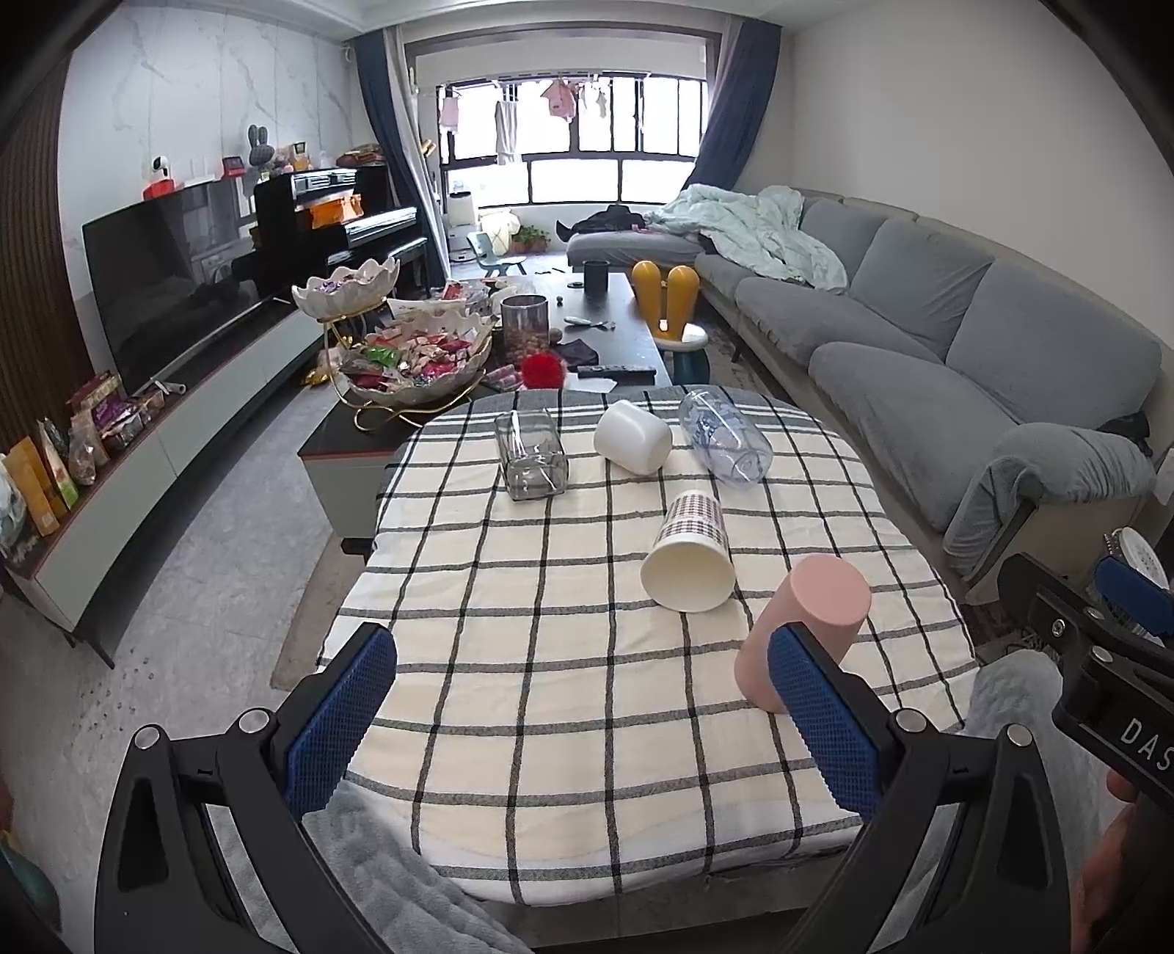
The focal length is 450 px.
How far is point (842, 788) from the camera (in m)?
0.062
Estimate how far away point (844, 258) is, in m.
1.719
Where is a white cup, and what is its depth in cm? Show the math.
Pixel: (633, 439)
Opposite edges: (599, 420), (667, 456)
Span in the image = √((667 − 599)² + (456 − 420)²) = 77 px
Physical span ≈ 8.2 cm
Distance from the camera = focal length × physical span ÷ span in the image = 450 × 8.2 ÷ 77 = 47.9 cm
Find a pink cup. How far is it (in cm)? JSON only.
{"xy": [825, 594], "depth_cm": 23.9}
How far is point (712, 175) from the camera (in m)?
2.621
